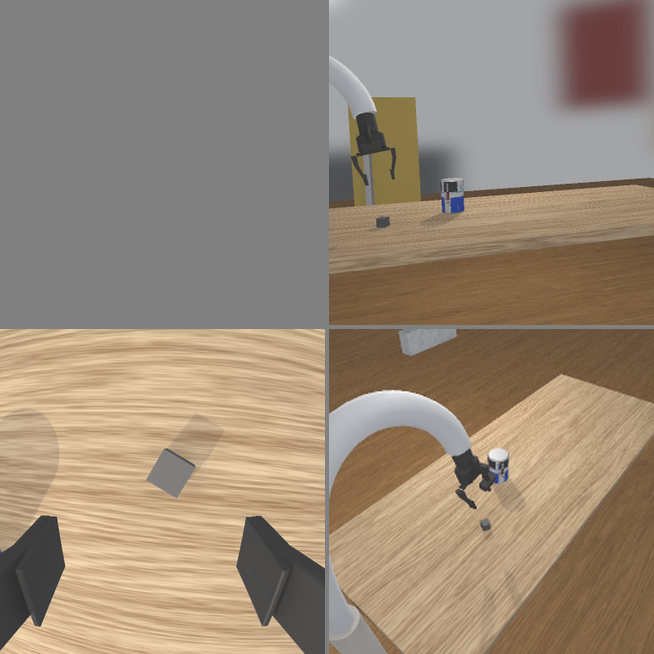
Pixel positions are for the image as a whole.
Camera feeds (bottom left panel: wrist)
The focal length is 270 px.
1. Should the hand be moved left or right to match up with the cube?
Right
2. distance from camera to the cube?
Roughly 18.6 centimeters
